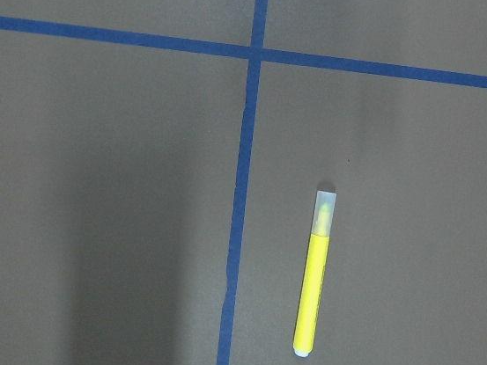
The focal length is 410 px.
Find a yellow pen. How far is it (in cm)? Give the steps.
Pixel: (314, 288)
Opposite edges: (300, 356), (327, 192)
Apparent size = √((327 − 300)² + (356 − 192)²) = 166 px
Actual size ≈ 13.8 cm
Distance from the camera = focal length × actual size ÷ apparent size = 410 × 13.8 ÷ 166 = 34.1 cm
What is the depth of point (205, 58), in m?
0.33
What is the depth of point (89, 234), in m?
0.32
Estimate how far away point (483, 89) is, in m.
0.34
